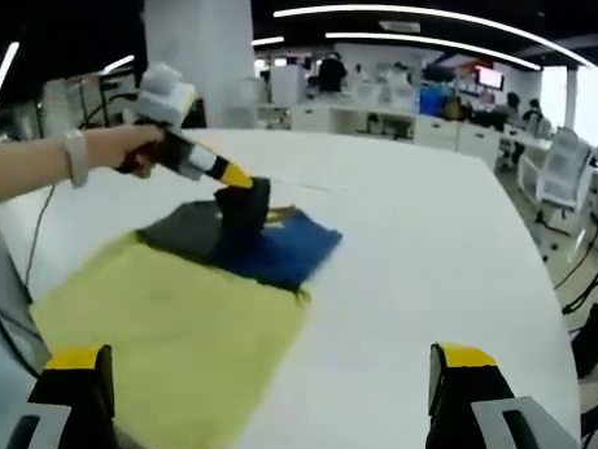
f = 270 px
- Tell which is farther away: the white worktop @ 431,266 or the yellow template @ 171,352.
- My answer is the white worktop.
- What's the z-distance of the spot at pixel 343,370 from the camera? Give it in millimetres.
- 238 millimetres or so.
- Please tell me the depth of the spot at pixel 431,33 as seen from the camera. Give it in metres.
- 4.506 metres, roughly.
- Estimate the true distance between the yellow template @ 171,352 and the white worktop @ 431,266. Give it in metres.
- My estimate is 0.361 metres.
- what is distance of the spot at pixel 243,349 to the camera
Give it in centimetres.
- Looks like 25.8 centimetres.
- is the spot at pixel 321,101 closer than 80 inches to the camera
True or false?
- False.
